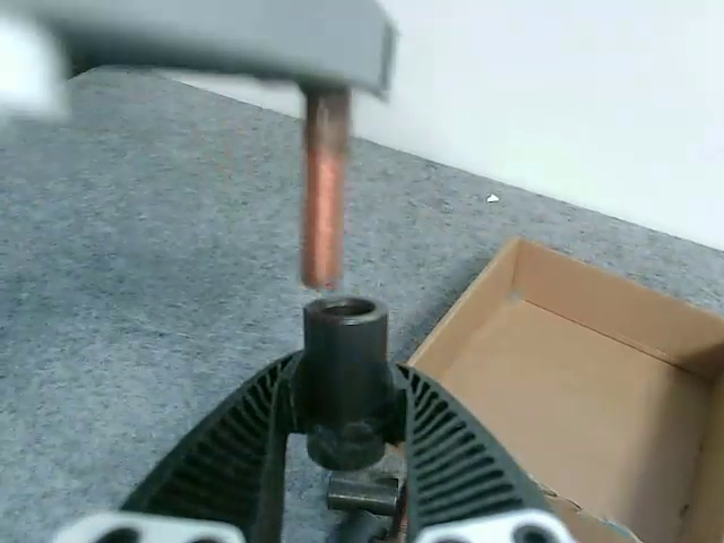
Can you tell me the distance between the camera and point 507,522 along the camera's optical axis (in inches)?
2.92

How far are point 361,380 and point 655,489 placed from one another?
23.9 centimetres

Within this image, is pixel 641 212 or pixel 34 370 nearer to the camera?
pixel 34 370

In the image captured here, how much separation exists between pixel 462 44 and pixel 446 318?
0.893ft

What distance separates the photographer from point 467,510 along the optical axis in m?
0.079

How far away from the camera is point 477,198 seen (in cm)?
47.7

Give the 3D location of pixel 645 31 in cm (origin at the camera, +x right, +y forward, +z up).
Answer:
(19.4, 36.7, 17.3)

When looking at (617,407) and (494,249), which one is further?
(494,249)

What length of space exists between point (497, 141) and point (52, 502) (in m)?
0.429

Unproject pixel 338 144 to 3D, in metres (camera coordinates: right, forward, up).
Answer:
(-0.008, 0.118, 0.029)

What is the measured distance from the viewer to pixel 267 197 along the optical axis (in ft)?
1.546

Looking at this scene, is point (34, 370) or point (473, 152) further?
point (473, 152)

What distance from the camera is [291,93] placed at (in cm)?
58.3

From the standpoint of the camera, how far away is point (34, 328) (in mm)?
350

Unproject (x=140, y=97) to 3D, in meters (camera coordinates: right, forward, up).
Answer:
(-0.284, 0.622, 0.211)

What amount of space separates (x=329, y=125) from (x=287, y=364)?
5.6 centimetres

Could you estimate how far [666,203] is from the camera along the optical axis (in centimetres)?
43.2

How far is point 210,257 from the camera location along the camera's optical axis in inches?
16.05

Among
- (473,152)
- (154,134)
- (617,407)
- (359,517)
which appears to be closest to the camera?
(359,517)

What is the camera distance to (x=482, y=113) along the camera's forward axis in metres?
0.471

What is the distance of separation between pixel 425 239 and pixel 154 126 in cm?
34.7

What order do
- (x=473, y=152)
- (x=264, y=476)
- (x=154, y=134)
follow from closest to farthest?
1. (x=264, y=476)
2. (x=473, y=152)
3. (x=154, y=134)

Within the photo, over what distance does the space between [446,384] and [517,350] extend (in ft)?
0.189
